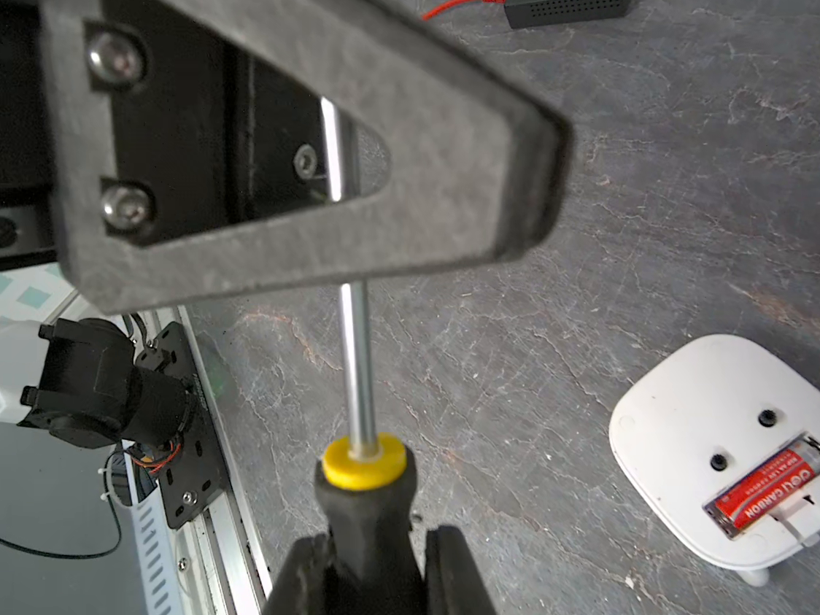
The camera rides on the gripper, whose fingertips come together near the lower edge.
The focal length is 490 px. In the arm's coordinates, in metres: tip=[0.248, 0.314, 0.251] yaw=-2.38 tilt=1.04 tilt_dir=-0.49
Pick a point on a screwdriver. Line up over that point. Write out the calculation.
Screwdriver: pixel (362, 462)
Spot straight below the gripper: (578, 581)
Error right in the image ~ 0.009 m, ignoring height (the point only appears left of the landing spot because of the viewpoint)
Error up in the image ~ 0.015 m
Image right, in the arm's axes = (cos(yaw), sin(yaw)) = (cos(-2.38), sin(-2.38)) = (-0.724, -0.690)
Image up, in the arm's axes = (-sin(yaw), cos(yaw)) = (0.690, -0.724)
Move = error right * image right + error up * image up = 0.009 * (-0.724, -0.690) + 0.015 * (0.690, -0.724) = (0.004, -0.017) m
Goal = tip + move = (0.248, 0.314) + (0.004, -0.017) = (0.252, 0.297) m
Distance to move = sqrt(0.004**2 + (-0.017)**2) = 0.017 m
Lined up to begin with (within 0.02 m)? 0.017 < 0.02, so yes
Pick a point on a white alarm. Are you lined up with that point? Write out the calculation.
White alarm: pixel (738, 455)
Spot straight below the gripper: (578, 581)
Error right in the image ~ 0.088 m
Error up in the image ~ 0.049 m
Image right, in the arm's axes = (cos(yaw), sin(yaw)) = (cos(-2.38), sin(-2.38)) = (-0.724, -0.690)
Image up, in the arm's axes = (-sin(yaw), cos(yaw)) = (0.690, -0.724)
Move = error right * image right + error up * image up = 0.088 * (-0.724, -0.690) + 0.049 * (0.690, -0.724) = (-0.030, -0.096) m
Goal = tip + move = (0.248, 0.314) + (-0.030, -0.096) = (0.218, 0.218) m
Distance to move = sqrt((-0.030)**2 + (-0.096)**2) = 0.101 m
Lined up (within 0.02 m)? 0.101 >= 0.02, so no
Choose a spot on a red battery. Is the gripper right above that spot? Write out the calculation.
Red battery: pixel (770, 489)
Spot straight below the gripper: (578, 581)
Error right in the image ~ 0.095 m
Error up in the image ~ 0.035 m
Image right, in the arm's axes = (cos(yaw), sin(yaw)) = (cos(-2.38), sin(-2.38)) = (-0.724, -0.690)
Image up, in the arm's axes = (-sin(yaw), cos(yaw)) = (0.690, -0.724)
Move = error right * image right + error up * image up = 0.095 * (-0.724, -0.690) + 0.035 * (0.690, -0.724) = (-0.045, -0.091) m
Goal = tip + move = (0.248, 0.314) + (-0.045, -0.091) = (0.203, 0.223) m
Distance to move = sqrt((-0.045)**2 + (-0.091)**2) = 0.102 m
Lined up (within 0.02 m)? 0.102 >= 0.02, so no
